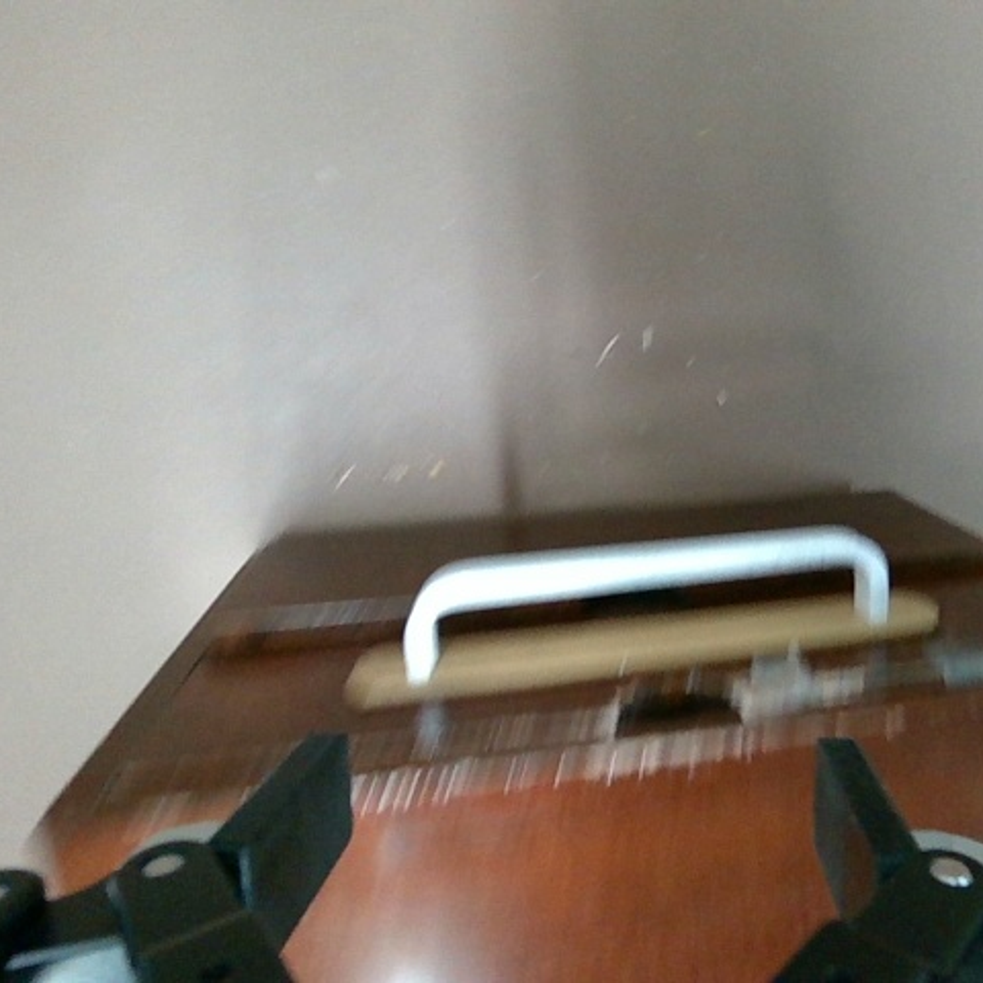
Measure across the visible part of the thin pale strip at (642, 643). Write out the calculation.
True span ≈ 20.2 cm
Endpoints: (348, 680), (936, 607)
Span in the image = √((936 - 348)² + (680 - 607)²) = 593 px
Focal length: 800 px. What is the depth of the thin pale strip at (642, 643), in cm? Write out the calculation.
Depth = focal length · true span / span in the image = 800 · 20.2 / 593 = 27.3 cm
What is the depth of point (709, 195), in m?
0.386
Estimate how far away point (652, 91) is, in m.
0.369
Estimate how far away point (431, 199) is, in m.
0.366
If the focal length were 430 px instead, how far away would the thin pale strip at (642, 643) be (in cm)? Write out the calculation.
Depth = focal length · true span / span in the image = 430 · 20.2 / 593 = 14.6 cm
